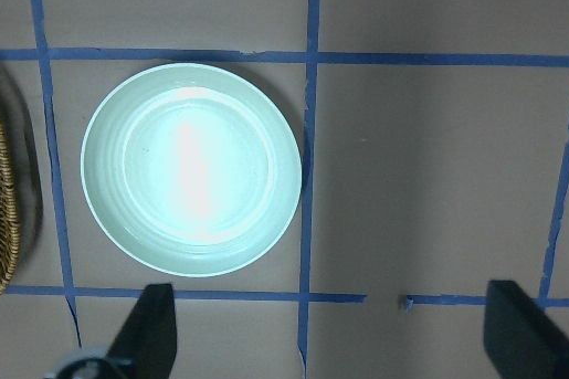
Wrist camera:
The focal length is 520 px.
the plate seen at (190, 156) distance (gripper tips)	0.33 m
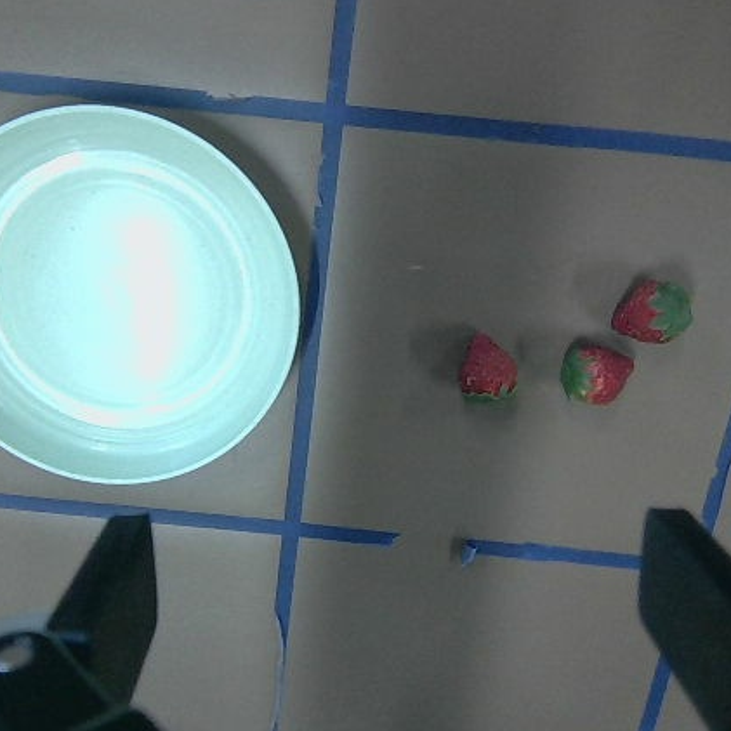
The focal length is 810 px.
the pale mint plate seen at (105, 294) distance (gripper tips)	0.30 m
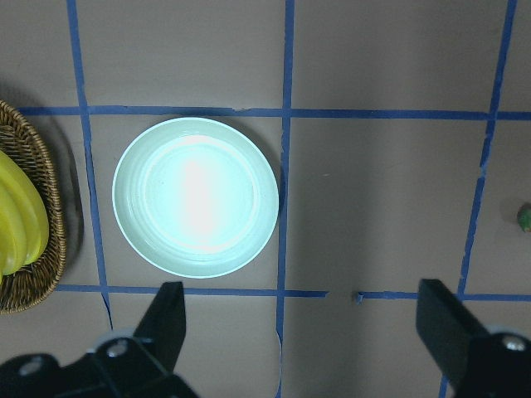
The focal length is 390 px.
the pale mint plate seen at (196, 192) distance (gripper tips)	0.33 m
